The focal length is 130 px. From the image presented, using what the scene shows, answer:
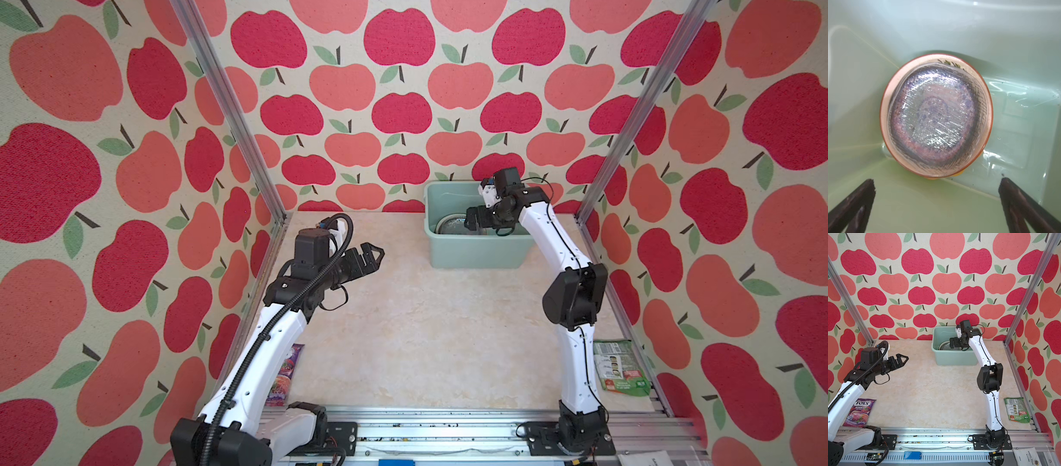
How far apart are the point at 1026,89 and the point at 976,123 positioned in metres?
0.127

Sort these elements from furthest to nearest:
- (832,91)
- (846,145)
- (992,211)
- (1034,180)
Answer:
(1034,180) → (992,211) → (846,145) → (832,91)

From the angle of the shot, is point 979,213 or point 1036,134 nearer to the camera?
point 979,213

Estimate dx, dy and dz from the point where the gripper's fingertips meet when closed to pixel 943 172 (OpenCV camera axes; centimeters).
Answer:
(0.6, 3.0, 9.7)

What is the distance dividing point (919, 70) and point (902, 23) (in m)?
0.068

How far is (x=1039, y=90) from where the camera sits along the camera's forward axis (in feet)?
0.809

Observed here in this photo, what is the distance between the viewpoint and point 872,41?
0.185 metres

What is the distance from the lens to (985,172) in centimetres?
24.8

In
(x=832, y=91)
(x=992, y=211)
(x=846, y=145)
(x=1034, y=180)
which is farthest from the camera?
(x=1034, y=180)

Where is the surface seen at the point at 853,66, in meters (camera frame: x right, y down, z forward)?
(-0.125, -0.065, 0.168)

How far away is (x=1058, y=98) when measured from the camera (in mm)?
241

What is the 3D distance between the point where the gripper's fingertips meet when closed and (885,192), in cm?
12.3

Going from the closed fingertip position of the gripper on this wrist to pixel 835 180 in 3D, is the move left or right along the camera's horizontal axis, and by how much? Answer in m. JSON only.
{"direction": "left", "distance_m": 0.134}

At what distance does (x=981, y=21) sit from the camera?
0.145m

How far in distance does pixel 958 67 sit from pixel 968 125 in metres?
0.089

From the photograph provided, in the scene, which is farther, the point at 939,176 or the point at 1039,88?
the point at 1039,88

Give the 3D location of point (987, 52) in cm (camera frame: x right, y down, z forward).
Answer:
(6.3, -8.9, 19.3)

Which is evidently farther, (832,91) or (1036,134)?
(1036,134)

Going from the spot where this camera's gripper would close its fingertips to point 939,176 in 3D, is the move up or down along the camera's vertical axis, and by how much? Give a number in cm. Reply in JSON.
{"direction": "down", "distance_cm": 3.4}

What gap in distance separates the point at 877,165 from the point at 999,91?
0.264m

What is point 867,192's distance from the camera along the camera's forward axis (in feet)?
0.291

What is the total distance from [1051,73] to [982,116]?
0.384 ft

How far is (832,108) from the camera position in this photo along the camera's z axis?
0.509ft

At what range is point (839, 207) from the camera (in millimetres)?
68

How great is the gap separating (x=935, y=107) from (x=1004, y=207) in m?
0.161

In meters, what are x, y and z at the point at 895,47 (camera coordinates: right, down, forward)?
(-0.088, -0.114, 0.220)

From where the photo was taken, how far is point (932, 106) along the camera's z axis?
0.225 meters
